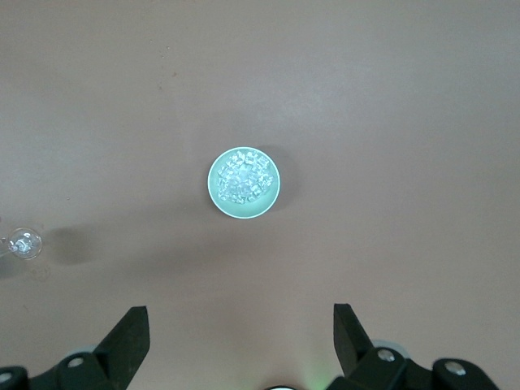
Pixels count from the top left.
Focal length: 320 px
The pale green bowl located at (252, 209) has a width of 13.5 cm.
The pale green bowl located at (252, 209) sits 61.0 cm from the camera.
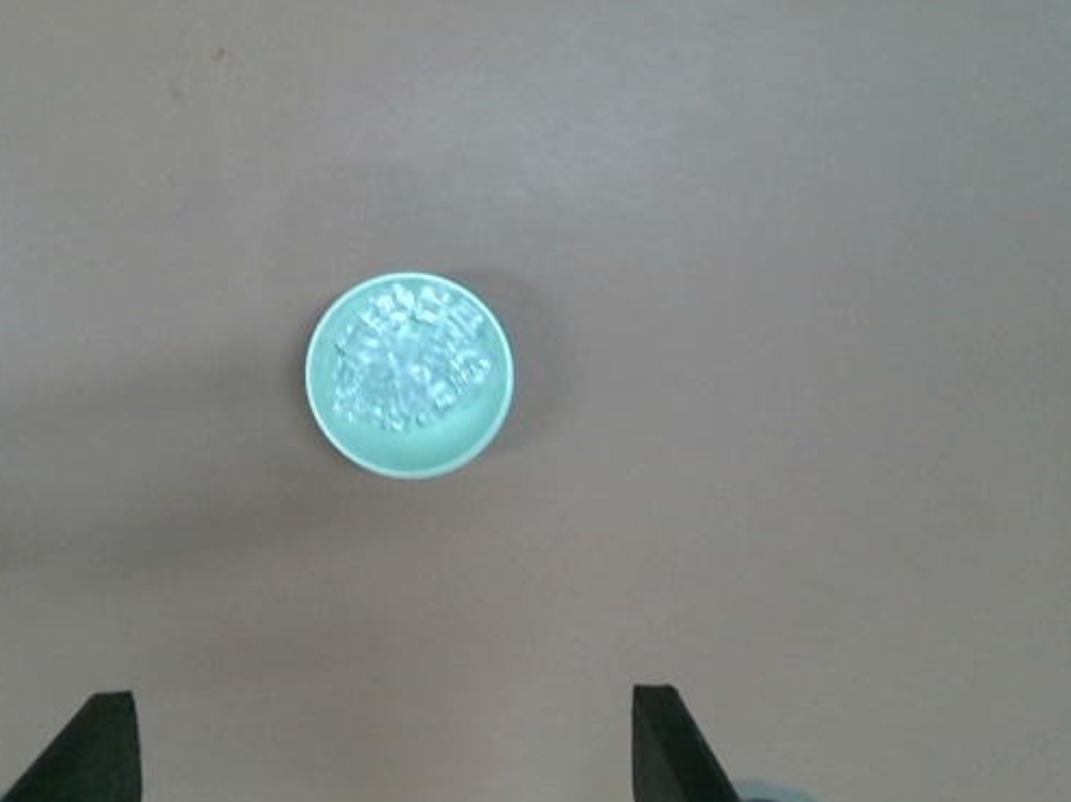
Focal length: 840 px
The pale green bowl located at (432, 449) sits 57.1 cm from the camera.
